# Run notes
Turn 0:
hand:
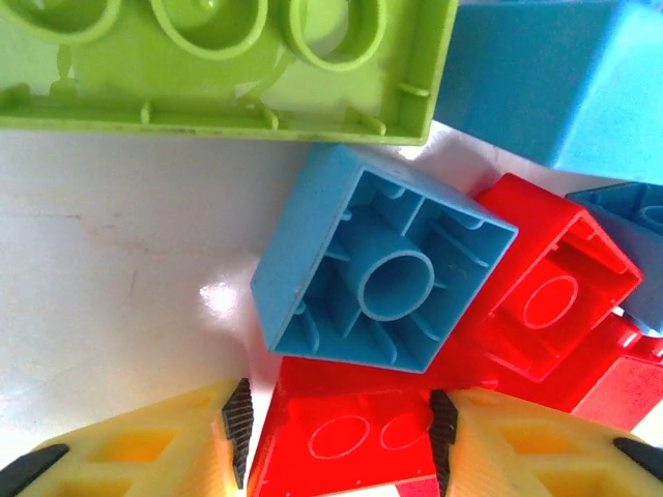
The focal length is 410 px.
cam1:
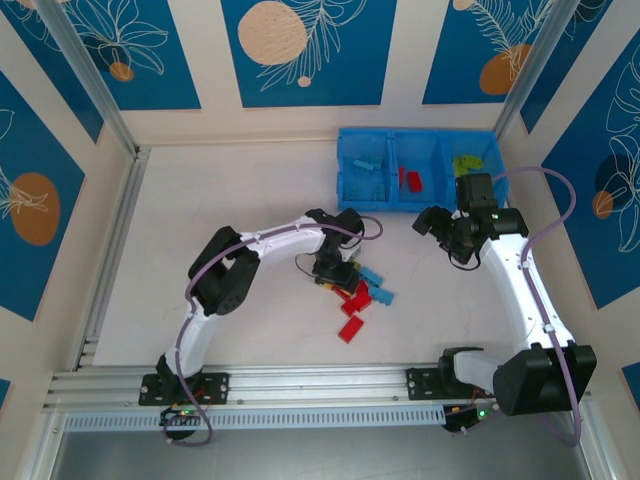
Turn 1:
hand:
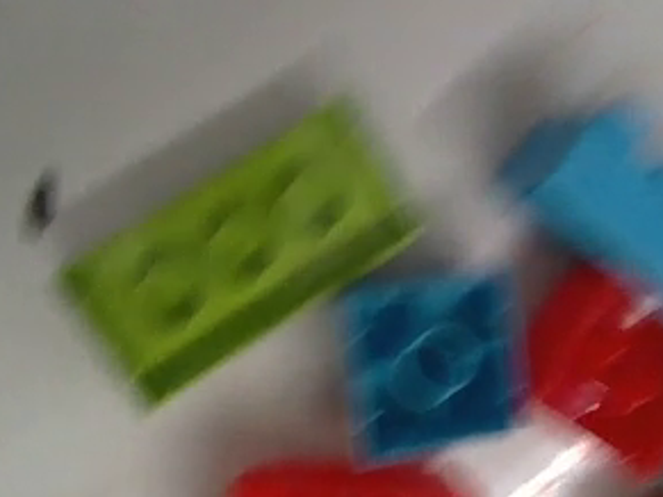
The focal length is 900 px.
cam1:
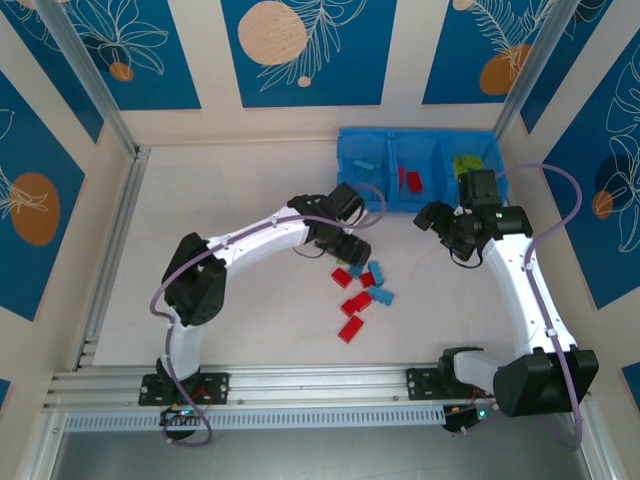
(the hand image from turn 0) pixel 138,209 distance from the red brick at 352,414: 5.2 cm
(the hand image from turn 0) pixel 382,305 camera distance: 6.7 cm
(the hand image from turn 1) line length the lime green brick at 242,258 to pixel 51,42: 5.6 cm
